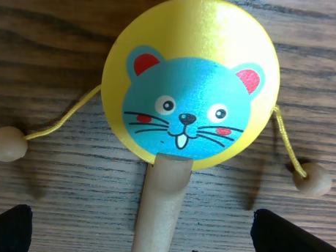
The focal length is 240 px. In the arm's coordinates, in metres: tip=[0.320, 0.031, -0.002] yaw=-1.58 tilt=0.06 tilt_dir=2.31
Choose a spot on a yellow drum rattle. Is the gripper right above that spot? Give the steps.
Yellow drum rattle: at (189, 81)
Where the gripper would land: (141, 216)
Offset right in the picture ≈ 0.013 m
Offset up in the picture ≈ 0.057 m
Picture right, in the arm's axes = (cos(yaw), sin(yaw)) = (cos(-1.58), sin(-1.58)) = (-0.009, -1.000)
Picture up, in the arm's axes = (-sin(yaw), cos(yaw)) = (1.000, -0.009)
Move = offset right × picture right + offset up × picture up = 0.013 × (-0.009, -1.000) + 0.057 × (1.000, -0.009) = (0.057, -0.014) m
New position = tip + move = (0.320, 0.031) + (0.057, -0.014) = (0.377, 0.017) m
Length of the move = √(0.057² + (-0.014)²) = 0.059 m
Lined up (within 0.02 m)? 0.059 ≥ 0.02, so no
